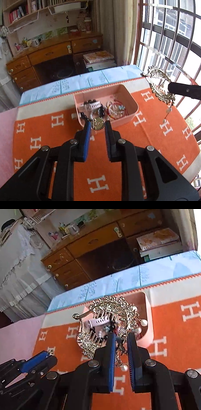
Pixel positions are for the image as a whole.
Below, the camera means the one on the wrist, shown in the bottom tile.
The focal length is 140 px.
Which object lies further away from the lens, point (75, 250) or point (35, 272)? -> point (35, 272)
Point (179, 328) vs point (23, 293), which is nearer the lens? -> point (179, 328)
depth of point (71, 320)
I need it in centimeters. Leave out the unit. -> 46.9
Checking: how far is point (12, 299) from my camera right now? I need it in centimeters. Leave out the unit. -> 163.4
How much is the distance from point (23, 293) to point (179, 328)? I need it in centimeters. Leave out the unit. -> 169.7
